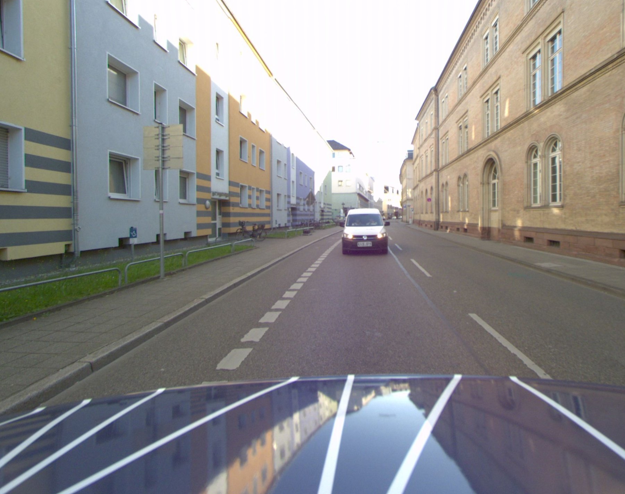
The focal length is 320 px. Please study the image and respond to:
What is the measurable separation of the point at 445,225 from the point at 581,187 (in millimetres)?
18093

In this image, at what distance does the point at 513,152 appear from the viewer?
13726 mm

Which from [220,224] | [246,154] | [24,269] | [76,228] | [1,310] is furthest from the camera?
[246,154]

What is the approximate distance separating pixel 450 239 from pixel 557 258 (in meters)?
9.59

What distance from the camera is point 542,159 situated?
37.1 ft

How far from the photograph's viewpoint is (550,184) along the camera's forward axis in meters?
13.6

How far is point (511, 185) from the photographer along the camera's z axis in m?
14.2

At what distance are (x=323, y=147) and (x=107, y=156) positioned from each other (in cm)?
3726

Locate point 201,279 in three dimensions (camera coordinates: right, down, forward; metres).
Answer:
(-2.68, 0.78, 8.42)

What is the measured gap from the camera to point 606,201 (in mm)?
8172

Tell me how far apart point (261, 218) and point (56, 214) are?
14.4 m

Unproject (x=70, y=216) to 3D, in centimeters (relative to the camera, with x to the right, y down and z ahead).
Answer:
(-571, -78, 837)

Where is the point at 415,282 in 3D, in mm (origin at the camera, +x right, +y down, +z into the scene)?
(2529, 848, 7481)

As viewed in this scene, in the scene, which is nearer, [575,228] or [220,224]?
[575,228]

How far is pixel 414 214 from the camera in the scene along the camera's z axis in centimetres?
5055

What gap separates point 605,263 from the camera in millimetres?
8280

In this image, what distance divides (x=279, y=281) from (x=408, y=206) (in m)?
58.8

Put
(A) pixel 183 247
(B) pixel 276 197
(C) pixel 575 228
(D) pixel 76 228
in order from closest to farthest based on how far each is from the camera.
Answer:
(D) pixel 76 228 < (C) pixel 575 228 < (A) pixel 183 247 < (B) pixel 276 197

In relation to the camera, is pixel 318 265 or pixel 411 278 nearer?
pixel 411 278

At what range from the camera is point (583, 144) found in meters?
8.95

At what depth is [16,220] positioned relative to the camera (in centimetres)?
739

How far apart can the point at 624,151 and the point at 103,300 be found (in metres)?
12.7

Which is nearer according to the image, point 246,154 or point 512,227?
point 512,227
